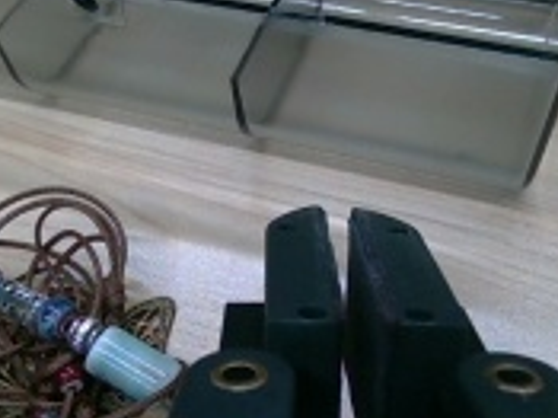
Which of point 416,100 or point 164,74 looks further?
point 164,74

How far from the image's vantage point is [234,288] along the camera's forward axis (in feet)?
0.469

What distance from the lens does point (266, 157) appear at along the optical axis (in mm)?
164

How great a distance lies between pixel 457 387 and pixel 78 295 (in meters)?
0.087

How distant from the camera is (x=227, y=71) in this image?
14.6 cm

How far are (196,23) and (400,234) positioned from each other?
0.061m

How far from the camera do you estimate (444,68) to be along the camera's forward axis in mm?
120

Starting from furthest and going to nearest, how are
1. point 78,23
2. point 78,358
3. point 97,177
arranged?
point 97,177 > point 78,23 > point 78,358

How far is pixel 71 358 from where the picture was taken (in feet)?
0.396

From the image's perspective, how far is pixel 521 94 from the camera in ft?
0.391

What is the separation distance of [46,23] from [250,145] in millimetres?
52

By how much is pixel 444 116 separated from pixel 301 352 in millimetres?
70

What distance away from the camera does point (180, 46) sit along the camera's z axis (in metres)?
0.139

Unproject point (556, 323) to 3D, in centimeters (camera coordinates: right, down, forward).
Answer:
(5.4, 2.2, 13.3)

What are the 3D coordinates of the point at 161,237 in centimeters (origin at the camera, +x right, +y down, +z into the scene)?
(-2.6, 0.6, 15.2)

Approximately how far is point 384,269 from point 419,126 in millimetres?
58

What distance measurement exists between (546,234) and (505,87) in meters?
0.040

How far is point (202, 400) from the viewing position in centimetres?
6.6

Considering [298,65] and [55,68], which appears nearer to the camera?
[298,65]

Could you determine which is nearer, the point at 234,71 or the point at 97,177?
the point at 234,71

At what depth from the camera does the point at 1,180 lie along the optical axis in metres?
0.166

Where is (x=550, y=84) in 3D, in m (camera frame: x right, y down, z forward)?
(0.045, -0.020, 0.115)

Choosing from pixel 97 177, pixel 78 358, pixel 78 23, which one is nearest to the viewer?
pixel 78 358
